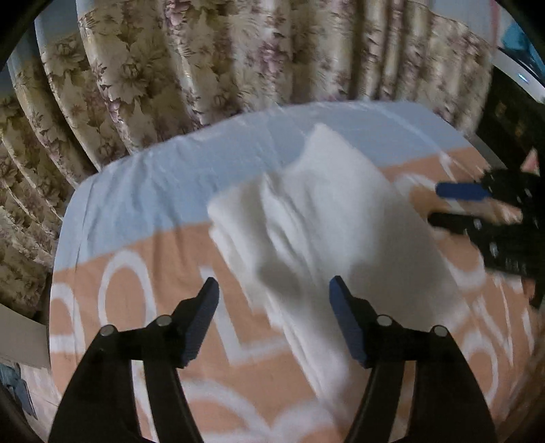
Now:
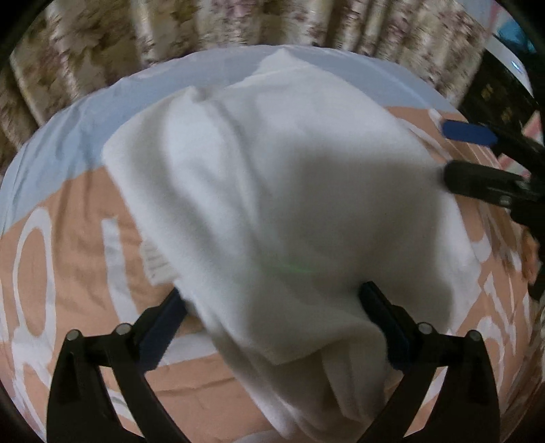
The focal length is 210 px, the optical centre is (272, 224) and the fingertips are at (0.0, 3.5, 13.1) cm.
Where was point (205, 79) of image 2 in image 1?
[257, 146]
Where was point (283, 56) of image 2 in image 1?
[322, 133]
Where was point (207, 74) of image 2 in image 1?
[258, 141]
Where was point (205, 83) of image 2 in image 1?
[258, 152]
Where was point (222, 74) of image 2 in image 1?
[271, 144]
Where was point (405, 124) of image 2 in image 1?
[411, 182]
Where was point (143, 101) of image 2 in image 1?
[209, 166]
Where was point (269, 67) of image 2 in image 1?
[312, 150]
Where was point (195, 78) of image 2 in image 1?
[248, 144]
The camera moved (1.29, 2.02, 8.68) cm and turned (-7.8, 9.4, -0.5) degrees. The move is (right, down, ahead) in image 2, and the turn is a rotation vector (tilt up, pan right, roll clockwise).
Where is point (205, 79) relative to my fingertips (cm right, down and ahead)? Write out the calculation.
In image 1: (257, 146)
Lens distortion: too large to triangulate
Estimated depth: about 21.4 cm
Right of the camera: about -8.7 cm
Down from the camera: about -18.7 cm
From the fingertips = (right, down, depth) - fingertips = (-8.7, -18.7, 21.4) - (0.0, 3.5, 13.1) = (-8.7, -22.2, 8.3) cm
Between the fingers? no
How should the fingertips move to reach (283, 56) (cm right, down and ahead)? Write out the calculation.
In image 1: (322, 133)
Lens distortion: too large to triangulate
Estimated depth: about 17.2 cm
Right of the camera: about 1.2 cm
Down from the camera: about -18.1 cm
From the fingertips = (right, down, depth) - fingertips = (1.2, -18.1, 17.2) - (0.0, 3.5, 13.1) = (1.2, -21.6, 4.1) cm
Between the fingers? no
